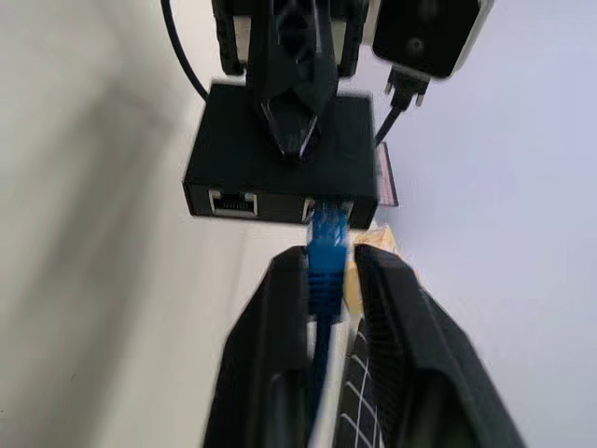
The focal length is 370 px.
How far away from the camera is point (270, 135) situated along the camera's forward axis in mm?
112

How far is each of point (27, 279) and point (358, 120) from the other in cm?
13.1

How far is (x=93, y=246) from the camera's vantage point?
0.541 feet

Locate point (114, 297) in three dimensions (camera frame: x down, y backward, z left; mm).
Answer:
(34, -169, 83)

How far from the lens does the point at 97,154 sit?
7.17 inches

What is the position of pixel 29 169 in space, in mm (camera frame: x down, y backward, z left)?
(-22, -145, 105)

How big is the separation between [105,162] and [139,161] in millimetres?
26

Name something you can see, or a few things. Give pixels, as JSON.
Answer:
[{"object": "blue Ethernet cable", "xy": [326, 245]}]

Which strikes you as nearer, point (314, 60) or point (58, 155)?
point (314, 60)

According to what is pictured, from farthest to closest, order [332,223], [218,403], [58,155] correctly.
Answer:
1. [58,155]
2. [332,223]
3. [218,403]

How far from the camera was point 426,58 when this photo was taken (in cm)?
15.2

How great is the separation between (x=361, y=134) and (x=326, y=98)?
0.02 metres

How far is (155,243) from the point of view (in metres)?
0.20

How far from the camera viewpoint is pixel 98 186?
0.581 ft

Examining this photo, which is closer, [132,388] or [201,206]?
[201,206]

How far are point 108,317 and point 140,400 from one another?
0.136ft

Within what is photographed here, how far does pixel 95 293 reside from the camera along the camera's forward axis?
0.16 meters

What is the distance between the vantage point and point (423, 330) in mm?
65
